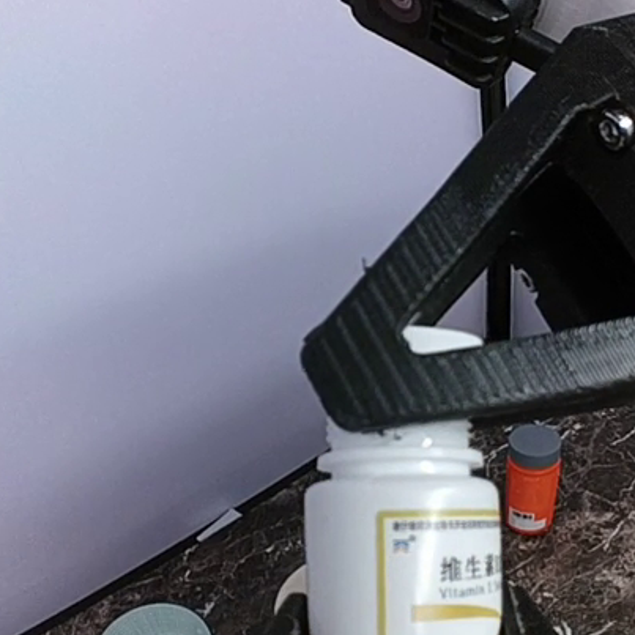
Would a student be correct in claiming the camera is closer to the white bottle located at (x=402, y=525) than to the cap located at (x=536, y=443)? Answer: yes
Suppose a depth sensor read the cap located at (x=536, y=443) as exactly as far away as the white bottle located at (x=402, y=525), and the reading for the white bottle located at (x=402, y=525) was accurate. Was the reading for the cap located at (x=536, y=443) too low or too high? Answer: too low
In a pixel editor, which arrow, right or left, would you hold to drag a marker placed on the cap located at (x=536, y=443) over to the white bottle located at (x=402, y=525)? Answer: left
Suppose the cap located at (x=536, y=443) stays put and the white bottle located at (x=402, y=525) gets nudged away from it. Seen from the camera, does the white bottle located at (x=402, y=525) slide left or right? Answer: left
